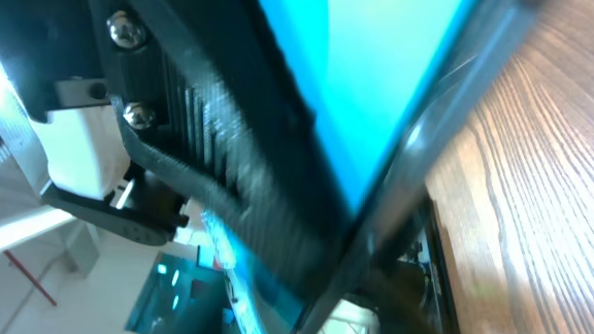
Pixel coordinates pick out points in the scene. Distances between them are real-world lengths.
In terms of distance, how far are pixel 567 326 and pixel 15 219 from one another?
292.5 centimetres

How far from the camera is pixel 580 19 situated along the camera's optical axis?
344 mm

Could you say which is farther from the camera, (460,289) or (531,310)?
(460,289)

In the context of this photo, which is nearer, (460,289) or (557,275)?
(557,275)

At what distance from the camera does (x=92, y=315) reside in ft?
9.763

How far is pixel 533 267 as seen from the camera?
1.062 feet

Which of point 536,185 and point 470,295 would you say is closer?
point 536,185

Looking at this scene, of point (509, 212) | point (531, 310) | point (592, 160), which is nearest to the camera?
point (592, 160)

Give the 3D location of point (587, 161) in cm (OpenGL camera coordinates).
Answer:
(26.3, 0.5, -29.6)

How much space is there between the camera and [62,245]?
122.17 inches

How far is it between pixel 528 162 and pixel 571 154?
5.1cm

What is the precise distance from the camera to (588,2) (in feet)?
1.111

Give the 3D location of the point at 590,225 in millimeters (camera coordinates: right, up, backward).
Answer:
(251, -50, -280)

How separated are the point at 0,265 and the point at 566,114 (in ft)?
11.974

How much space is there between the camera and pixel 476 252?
0.408m

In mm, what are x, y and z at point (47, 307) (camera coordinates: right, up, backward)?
(-2171, -1227, -2943)

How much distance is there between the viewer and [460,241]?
1.459 feet

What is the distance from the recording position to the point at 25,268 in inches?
112.66

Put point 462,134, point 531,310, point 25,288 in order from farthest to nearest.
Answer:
point 25,288
point 462,134
point 531,310

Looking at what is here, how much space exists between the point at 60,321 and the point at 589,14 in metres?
3.767

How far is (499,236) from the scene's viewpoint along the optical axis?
14.88 inches

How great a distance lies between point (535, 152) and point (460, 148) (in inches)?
5.81

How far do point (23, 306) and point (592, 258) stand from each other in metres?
3.851
